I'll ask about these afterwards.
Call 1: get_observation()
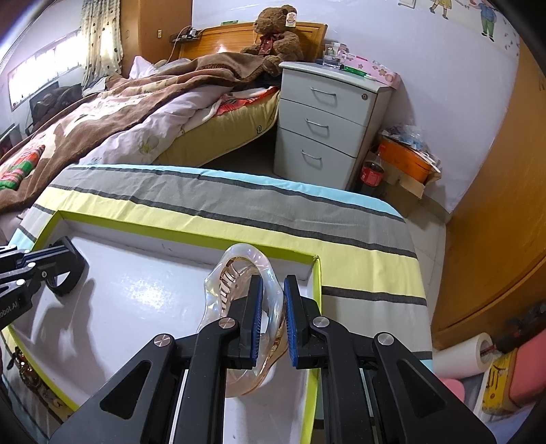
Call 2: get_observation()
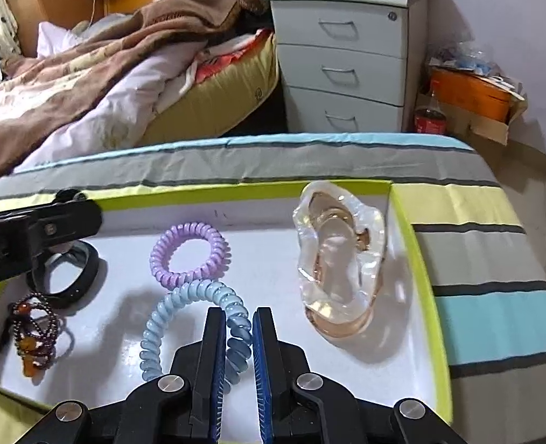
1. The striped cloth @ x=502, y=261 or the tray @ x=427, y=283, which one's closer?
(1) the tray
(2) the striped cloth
(1) the tray
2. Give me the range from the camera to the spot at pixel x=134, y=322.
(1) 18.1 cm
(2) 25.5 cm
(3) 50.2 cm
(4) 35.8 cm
(1) 18.1 cm
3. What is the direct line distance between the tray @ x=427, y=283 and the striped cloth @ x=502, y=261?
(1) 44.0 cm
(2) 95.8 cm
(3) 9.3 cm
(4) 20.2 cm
(3) 9.3 cm
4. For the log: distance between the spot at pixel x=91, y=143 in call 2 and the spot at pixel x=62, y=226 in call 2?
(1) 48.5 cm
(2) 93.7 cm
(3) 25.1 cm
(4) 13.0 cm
(1) 48.5 cm
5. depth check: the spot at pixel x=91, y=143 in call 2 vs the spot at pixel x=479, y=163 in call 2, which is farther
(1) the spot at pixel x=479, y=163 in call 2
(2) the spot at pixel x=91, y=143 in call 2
(2) the spot at pixel x=91, y=143 in call 2
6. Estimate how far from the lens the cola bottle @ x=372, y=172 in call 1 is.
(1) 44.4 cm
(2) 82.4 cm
(2) 82.4 cm
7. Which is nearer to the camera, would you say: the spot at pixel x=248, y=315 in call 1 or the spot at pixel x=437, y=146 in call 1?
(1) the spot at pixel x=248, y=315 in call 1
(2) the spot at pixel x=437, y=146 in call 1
(1) the spot at pixel x=248, y=315 in call 1
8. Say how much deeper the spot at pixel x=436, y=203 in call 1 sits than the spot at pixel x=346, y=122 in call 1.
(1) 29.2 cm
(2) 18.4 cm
(1) 29.2 cm
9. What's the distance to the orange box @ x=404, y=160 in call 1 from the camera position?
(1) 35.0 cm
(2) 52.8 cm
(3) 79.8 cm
(3) 79.8 cm
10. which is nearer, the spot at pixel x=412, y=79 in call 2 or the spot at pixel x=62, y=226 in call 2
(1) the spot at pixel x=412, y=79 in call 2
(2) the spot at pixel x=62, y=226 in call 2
(2) the spot at pixel x=62, y=226 in call 2
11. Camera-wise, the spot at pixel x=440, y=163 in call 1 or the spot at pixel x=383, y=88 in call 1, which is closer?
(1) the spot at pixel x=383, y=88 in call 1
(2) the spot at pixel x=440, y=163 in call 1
(1) the spot at pixel x=383, y=88 in call 1
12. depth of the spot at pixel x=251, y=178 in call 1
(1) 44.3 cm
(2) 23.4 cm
(2) 23.4 cm
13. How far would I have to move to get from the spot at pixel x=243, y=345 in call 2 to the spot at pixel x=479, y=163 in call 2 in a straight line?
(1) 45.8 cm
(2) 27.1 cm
(2) 27.1 cm
